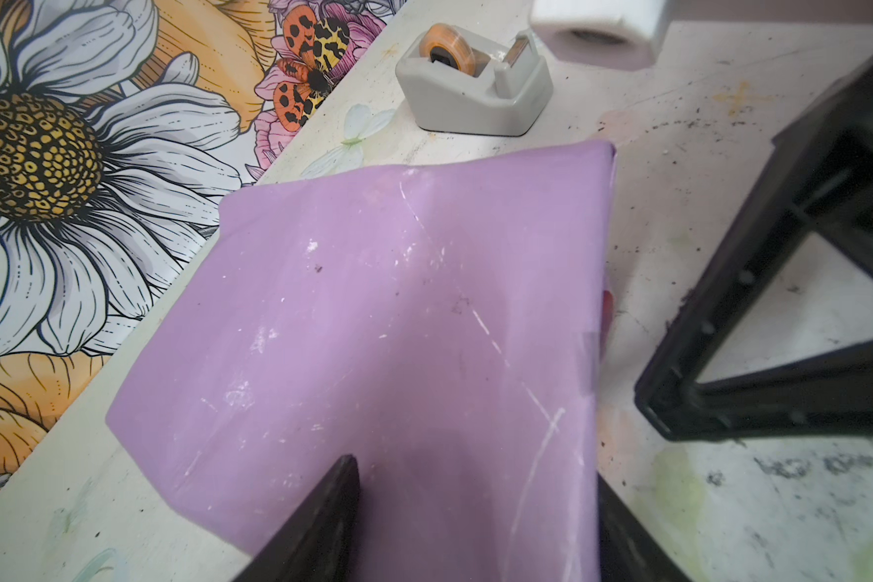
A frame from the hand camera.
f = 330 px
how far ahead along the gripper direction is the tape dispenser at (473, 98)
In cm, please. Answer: 21.2 cm
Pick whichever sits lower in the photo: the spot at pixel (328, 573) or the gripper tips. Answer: the spot at pixel (328, 573)
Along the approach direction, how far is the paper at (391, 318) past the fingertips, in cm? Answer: 3.9 cm
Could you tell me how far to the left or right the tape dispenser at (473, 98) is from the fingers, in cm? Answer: 1.1 cm right
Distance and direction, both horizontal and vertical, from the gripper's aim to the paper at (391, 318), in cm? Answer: 2.4 cm left, 2.5 cm up
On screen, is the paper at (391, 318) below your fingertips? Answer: no
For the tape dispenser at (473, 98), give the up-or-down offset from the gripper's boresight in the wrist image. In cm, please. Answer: 9.3 cm up
